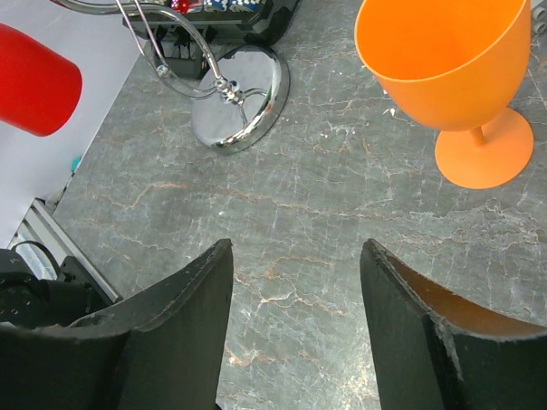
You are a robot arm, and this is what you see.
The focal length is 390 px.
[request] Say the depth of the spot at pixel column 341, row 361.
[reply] 13 inches
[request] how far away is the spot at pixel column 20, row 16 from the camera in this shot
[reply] 25 inches
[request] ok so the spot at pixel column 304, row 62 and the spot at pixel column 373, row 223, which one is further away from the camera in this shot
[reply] the spot at pixel column 304, row 62
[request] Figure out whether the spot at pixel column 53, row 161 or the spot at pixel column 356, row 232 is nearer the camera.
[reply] the spot at pixel column 356, row 232
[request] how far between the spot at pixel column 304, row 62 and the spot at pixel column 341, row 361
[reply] 13 inches
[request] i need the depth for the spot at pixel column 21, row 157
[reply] 28 inches
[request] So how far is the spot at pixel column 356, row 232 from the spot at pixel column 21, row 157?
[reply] 25 inches
